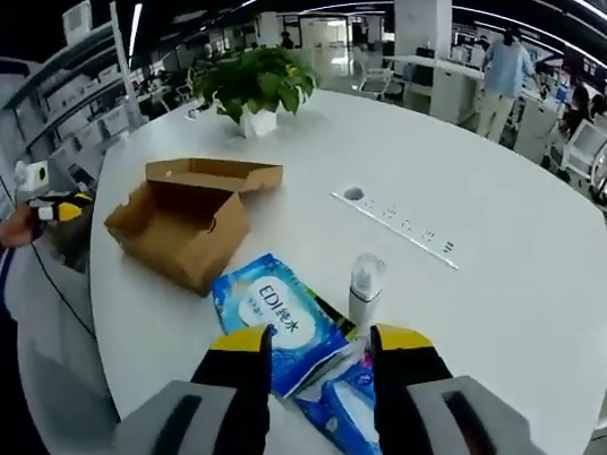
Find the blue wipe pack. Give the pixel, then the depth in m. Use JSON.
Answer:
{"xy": [280, 318], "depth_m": 0.270}

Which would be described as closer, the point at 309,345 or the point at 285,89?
the point at 309,345

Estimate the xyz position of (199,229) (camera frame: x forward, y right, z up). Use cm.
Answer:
(45.2, -21.0, -0.4)

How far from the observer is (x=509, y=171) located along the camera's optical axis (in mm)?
468

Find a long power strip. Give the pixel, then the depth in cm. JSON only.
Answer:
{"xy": [404, 222], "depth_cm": 40.0}

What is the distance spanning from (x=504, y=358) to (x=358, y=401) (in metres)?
0.223

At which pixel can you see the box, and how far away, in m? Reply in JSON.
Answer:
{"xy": [189, 222], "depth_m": 0.473}

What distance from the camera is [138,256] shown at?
0.393m

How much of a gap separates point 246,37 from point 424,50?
4093 millimetres

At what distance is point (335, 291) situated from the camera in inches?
12.93

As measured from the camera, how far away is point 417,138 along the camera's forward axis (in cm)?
61.6

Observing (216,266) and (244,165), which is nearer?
(216,266)

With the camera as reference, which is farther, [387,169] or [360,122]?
[360,122]

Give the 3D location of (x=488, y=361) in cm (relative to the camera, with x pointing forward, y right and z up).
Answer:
(20.6, 23.9, -18.1)

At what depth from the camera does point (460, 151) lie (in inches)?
21.83

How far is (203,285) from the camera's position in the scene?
33.5 centimetres

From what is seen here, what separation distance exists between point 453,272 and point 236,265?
1.151ft

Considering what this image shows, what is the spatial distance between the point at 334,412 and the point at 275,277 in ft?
0.616

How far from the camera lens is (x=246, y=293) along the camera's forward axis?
0.302 metres

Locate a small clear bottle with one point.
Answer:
(365, 278)

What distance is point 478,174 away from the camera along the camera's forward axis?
0.470 metres
